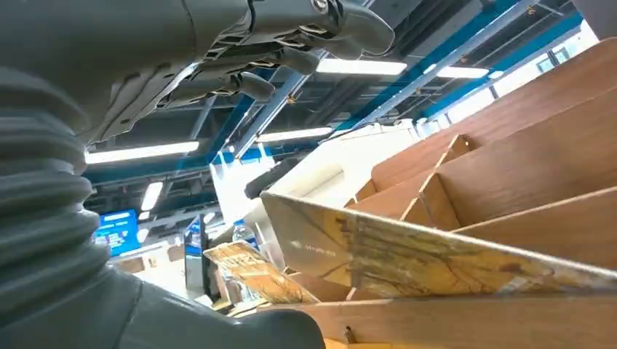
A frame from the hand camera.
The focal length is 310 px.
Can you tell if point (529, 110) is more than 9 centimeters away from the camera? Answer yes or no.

yes

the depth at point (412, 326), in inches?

3.9 inches

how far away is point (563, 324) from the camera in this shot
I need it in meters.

0.066 meters

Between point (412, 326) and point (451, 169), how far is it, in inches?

4.1 inches

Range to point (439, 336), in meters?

0.093 meters

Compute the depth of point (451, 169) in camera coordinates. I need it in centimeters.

17.8 centimeters

